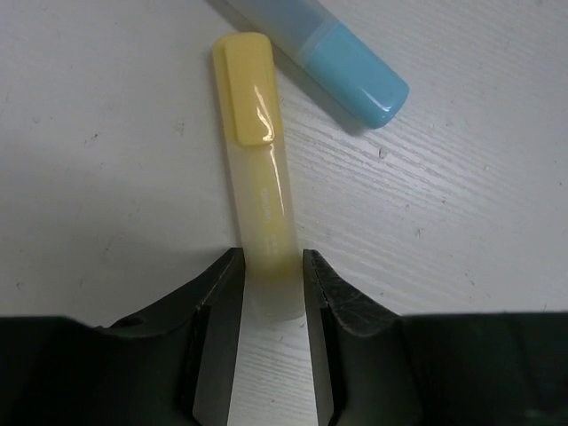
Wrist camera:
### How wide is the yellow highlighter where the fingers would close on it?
about 2.4 cm

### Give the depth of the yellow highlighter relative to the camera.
about 13.2 cm

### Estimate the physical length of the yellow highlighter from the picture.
about 11.8 cm

